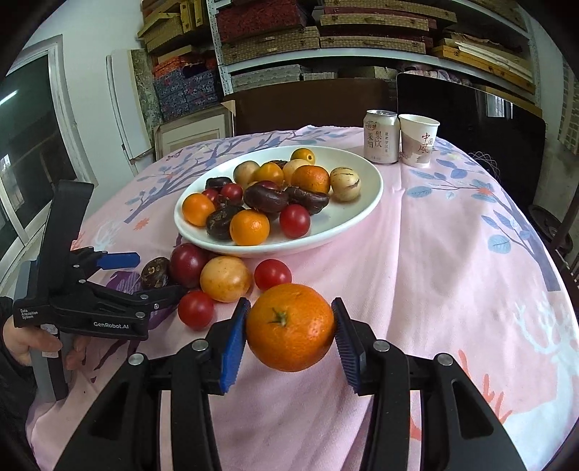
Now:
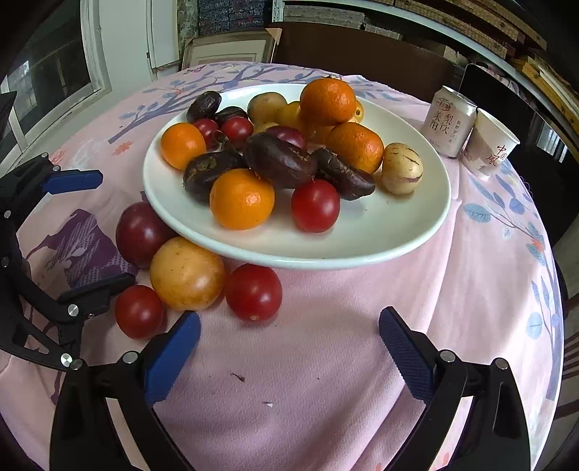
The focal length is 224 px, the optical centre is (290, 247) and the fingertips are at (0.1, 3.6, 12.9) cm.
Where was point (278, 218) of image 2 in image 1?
[274, 236]
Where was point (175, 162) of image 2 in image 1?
[197, 220]
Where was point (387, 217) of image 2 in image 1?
[344, 216]
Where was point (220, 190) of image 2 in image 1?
[236, 224]
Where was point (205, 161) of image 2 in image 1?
[218, 214]
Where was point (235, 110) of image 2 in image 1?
[225, 179]
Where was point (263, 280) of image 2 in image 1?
[277, 266]
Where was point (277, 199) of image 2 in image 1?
[271, 226]
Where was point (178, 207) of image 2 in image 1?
[211, 241]
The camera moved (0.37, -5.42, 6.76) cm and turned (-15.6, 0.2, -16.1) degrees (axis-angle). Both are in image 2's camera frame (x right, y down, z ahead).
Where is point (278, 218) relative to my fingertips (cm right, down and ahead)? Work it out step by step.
In image 1: (274, 236)
Lens distortion: small
With the camera's turn undone = (274, 236) rotated by (15.6, -0.2, 16.1) degrees = (285, 169)
Disparity in y = 169 - 218 = -49 px
Pixels from centre = 169 - 247 = -78 px
Depth = (focal length * move down - pixels from centre * move ahead) / disparity = (224 * (-5.42) - (-78) * 6.76) / (-49) = (-1214.08 - (-527.28)) / (-49) = -686.8 / (-49) = 14.0 cm
Right of the camera = (x - centre x) * depth / focal length = (278 - 290) * 14.0 / 224 = -0.8 cm
Down from the camera = (y - centre y) * depth / focal length = (218 - 247) * 14.0 / 224 = -1.8 cm
From the fingertips = (right, down, depth) - fingertips = (-0.8, -1.8, 14.0) - (0.1, 3.6, 12.9) = (-0.9, -5.4, 1.1) cm
If I closed now, would that point be between the fingertips? no
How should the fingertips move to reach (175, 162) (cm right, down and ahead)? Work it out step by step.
In image 1: (197, 220)
Lens distortion: too large to triangulate
Depth ~ 14.6 cm
Right of the camera ~ -8.8 cm
Down from the camera ~ -6.5 cm
From the fingertips = (right, down, depth) - fingertips = (-8.8, -6.5, 14.6) - (0.1, 3.6, 12.9) = (-8.9, -10.1, 1.7) cm
If I closed now, would that point be between the fingertips? no
